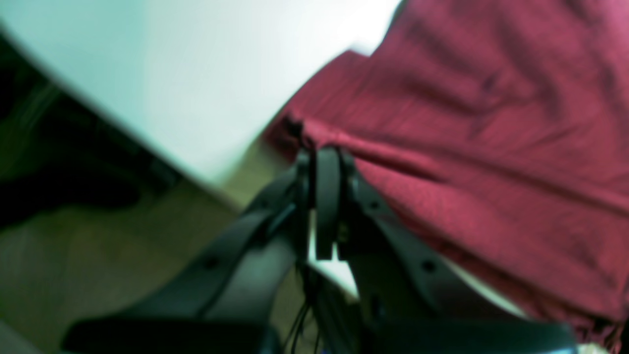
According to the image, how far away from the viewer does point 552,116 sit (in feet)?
0.80

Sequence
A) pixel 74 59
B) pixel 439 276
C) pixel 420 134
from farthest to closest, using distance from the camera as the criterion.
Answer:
pixel 420 134 → pixel 74 59 → pixel 439 276

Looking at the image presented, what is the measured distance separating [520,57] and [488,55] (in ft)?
0.12

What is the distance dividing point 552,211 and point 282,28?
30.4 cm

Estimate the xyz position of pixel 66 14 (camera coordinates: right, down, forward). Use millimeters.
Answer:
(-143, -93, 147)

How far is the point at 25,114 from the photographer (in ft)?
2.44

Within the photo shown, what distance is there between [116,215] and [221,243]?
1.04m

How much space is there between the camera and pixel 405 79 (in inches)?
7.91

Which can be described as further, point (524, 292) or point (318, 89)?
point (524, 292)

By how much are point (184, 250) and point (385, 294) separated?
1046 mm

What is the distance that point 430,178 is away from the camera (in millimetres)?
222

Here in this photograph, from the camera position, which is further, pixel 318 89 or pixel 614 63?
pixel 614 63

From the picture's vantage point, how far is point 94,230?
0.88 meters

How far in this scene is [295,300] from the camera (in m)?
1.09

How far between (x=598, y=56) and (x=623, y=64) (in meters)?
0.04

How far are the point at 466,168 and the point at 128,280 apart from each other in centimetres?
112.7

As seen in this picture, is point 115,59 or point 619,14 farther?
point 619,14

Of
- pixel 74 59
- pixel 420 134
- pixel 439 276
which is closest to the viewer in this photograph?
pixel 439 276

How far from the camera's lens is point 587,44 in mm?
240

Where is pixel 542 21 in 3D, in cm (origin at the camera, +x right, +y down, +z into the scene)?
(19.0, -13.5, 22.3)

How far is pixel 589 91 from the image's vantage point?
25.0cm

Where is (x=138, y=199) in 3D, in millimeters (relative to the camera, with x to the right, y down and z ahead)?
(-606, 66, 887)

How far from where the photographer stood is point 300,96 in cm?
18.6
